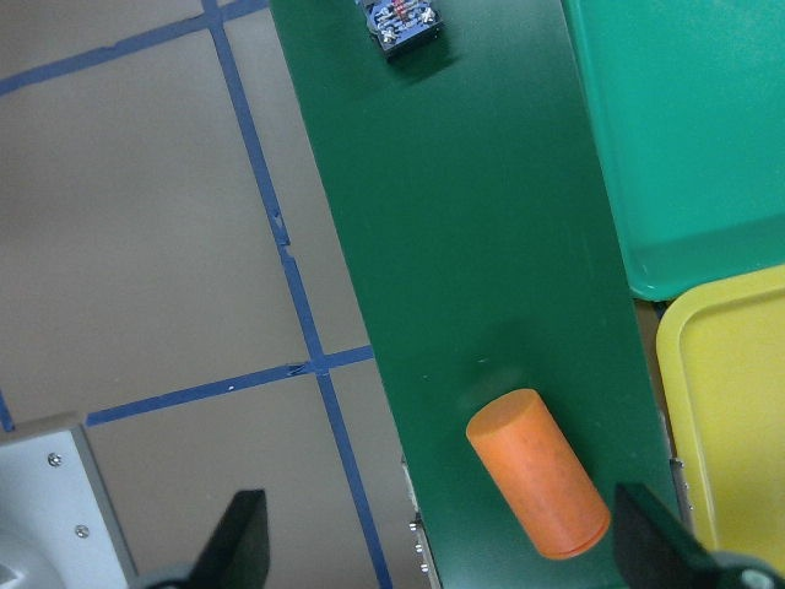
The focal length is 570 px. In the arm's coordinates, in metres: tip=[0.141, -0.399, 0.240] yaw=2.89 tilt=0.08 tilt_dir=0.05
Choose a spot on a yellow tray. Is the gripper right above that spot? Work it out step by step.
Yellow tray: pixel (720, 336)
Where the gripper would land: (438, 361)
Error right in the picture ≈ 0.192 m
Error up in the picture ≈ 0.001 m
Picture right, in the arm's axes = (cos(yaw), sin(yaw)) = (cos(2.89), sin(2.89)) = (-0.969, 0.249)
Picture up, in the arm's axes = (-sin(yaw), cos(yaw)) = (-0.249, -0.969)
Move = error right × picture right + error up × picture up = 0.192 × (-0.969, 0.249) + 0.001 × (-0.249, -0.969) = (-0.186, 0.047) m
Target = tip + move = (0.141, -0.399) + (-0.186, 0.047) = (-0.045, -0.352) m
Distance to move = √((-0.186)² + 0.047²) = 0.192 m
Lined up (within 0.02 m)? 0.192 ≥ 0.02, so no
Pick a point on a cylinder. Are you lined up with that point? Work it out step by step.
Cylinder: pixel (519, 442)
Where the gripper would land: (438, 361)
Error right in the picture ≈ 0.042 m
Error up in the picture ≈ -0.036 m
Picture right, in the arm's axes = (cos(yaw), sin(yaw)) = (cos(2.89), sin(2.89)) = (-0.969, 0.249)
Picture up, in the arm's axes = (-sin(yaw), cos(yaw)) = (-0.249, -0.969)
Move = error right × picture right + error up × picture up = 0.042 × (-0.969, 0.249) + (-0.036) × (-0.249, -0.969) = (-0.032, 0.045) m
Target = tip + move = (0.141, -0.399) + (-0.032, 0.045) = (0.109, -0.354) m
Distance to move = √((-0.032)² + 0.045²) = 0.055 m
Lined up (within 0.02 m)? 0.055 ≥ 0.02, so no
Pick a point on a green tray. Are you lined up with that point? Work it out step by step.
Green tray: pixel (682, 76)
Where the gripper would land: (438, 361)
Error right in the picture ≈ 0.157 m
Error up in the picture ≈ 0.170 m
Picture right, in the arm's axes = (cos(yaw), sin(yaw)) = (cos(2.89), sin(2.89)) = (-0.969, 0.249)
Picture up, in the arm's axes = (-sin(yaw), cos(yaw)) = (-0.249, -0.969)
Move = error right × picture right + error up × picture up = 0.157 × (-0.969, 0.249) + 0.170 × (-0.249, -0.969) = (-0.194, -0.126) m
Target = tip + move = (0.141, -0.399) + (-0.194, -0.126) = (-0.053, -0.525) m
Distance to move = √((-0.194)² + (-0.126)²) = 0.231 m
Lined up (within 0.02 m)? 0.231 ≥ 0.02, so no
